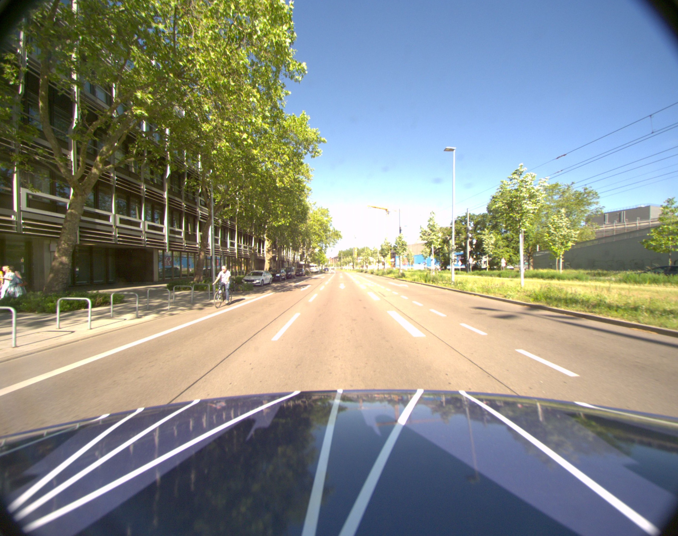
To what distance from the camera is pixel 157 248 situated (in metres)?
20.4

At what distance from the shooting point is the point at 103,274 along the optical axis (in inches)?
843

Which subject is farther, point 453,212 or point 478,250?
point 478,250

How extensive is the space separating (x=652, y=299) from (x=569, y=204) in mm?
58878

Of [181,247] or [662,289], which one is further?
[181,247]

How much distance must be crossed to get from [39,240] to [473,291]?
24.3 m

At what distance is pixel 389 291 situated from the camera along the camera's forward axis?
610 inches

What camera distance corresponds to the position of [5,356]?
4892mm

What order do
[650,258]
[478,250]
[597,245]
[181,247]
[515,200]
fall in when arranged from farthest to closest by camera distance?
[478,250], [597,245], [650,258], [181,247], [515,200]

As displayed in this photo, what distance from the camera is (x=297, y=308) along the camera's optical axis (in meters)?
9.89

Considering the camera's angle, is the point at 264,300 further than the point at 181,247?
No

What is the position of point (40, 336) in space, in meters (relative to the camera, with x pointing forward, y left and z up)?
(6.32, 7.95, -1.74)

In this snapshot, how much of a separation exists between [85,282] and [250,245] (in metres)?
25.2

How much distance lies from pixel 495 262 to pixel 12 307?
62.1 metres

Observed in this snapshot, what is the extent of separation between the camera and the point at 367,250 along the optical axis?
202ft

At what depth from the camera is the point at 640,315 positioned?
6472 millimetres

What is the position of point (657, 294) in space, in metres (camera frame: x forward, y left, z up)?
(10.20, -13.60, -1.02)

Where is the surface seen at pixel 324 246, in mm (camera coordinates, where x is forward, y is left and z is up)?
(60940, 4065, 6163)

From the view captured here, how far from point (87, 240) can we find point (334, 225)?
47913 mm

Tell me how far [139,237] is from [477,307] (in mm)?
23868

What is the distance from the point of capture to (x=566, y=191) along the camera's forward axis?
55.2m

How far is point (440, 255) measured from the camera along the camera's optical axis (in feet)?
231

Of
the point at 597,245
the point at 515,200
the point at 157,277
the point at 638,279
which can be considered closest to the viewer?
the point at 515,200
